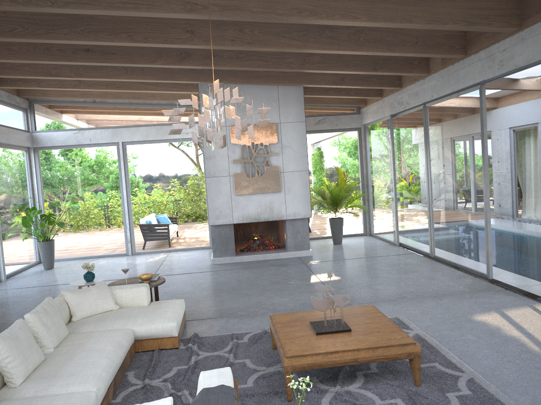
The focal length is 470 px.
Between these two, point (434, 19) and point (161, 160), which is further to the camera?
point (161, 160)

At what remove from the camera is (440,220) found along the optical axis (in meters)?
8.00

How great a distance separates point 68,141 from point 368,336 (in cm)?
927

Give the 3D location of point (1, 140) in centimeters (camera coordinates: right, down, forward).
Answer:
(-530, -122, 924)

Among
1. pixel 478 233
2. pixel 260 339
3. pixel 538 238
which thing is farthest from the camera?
pixel 538 238

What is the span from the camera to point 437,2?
17.0 ft

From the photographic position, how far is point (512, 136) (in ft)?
41.2

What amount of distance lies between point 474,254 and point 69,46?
6815mm

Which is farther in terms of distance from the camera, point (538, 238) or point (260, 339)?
point (538, 238)

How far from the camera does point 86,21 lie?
593cm

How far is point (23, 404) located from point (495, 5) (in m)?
5.85

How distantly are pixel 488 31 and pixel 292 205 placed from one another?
467 cm

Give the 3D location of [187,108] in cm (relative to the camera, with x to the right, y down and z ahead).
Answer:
(-197, -222, 1110)

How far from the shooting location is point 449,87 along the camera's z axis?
7060mm

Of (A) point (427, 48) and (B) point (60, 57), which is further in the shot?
(B) point (60, 57)

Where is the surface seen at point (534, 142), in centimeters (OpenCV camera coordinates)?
(663, -152, 1174)

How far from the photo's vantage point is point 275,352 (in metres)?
4.45

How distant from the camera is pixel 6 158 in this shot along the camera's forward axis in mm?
9642

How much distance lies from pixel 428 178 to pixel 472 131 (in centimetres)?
166

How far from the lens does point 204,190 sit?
36.9 feet

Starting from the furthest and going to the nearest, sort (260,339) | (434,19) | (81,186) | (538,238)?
(81,186)
(538,238)
(434,19)
(260,339)

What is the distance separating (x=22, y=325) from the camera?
3.69 m

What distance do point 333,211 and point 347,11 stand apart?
20.0ft
